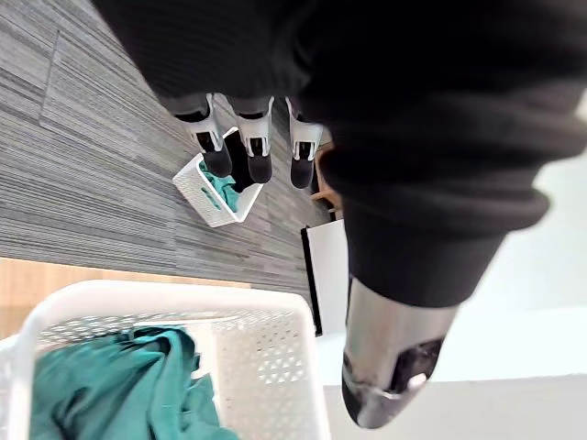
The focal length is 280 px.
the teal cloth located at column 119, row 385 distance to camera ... 24.6 cm.
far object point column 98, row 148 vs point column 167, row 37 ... Point column 98, row 148.
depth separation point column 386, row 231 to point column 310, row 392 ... 26.7 cm.
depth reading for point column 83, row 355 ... 23.7 cm.
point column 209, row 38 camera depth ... 6.1 cm.
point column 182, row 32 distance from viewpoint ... 6.0 cm.
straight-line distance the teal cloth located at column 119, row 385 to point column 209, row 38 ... 29.5 cm.
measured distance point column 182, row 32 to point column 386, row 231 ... 6.3 cm.
